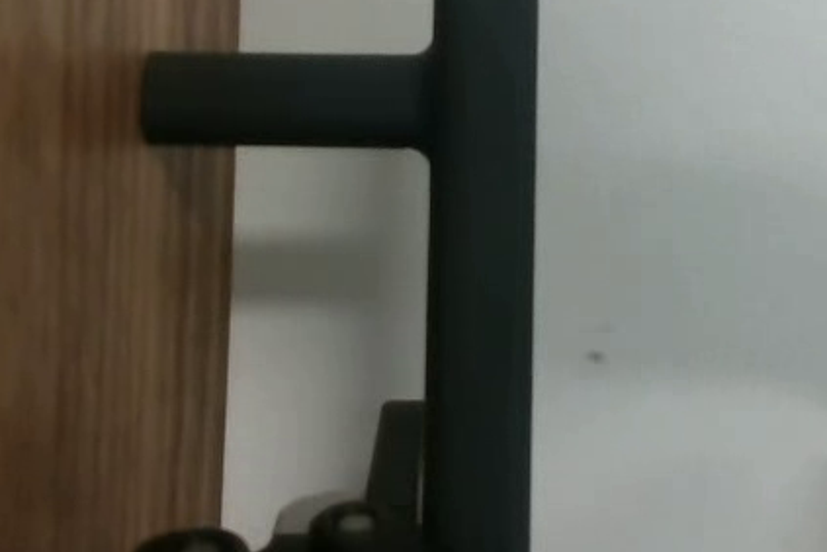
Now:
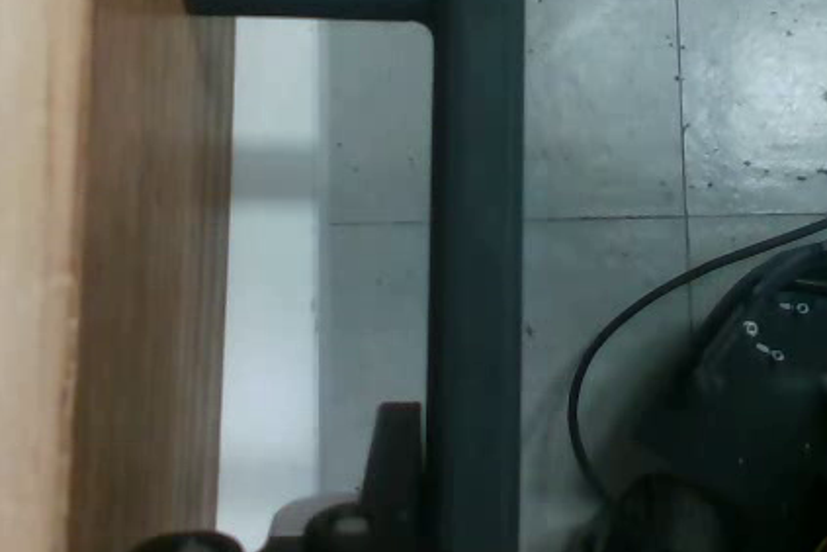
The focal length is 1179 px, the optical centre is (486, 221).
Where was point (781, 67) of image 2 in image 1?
out of view
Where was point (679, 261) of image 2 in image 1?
out of view
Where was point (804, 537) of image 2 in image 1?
out of view
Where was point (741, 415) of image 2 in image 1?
out of view
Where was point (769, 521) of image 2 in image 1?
out of view
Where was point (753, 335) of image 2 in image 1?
out of view
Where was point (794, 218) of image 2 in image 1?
out of view
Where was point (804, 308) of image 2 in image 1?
out of view
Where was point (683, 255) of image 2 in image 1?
out of view
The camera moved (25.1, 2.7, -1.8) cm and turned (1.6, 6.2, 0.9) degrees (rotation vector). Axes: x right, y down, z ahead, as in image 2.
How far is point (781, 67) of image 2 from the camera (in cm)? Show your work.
In image 1: out of view, so can't triangulate
Depth ~ 89.7 cm
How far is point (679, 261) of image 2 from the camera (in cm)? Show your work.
In image 1: out of view, so can't triangulate
Depth ~ 87.4 cm
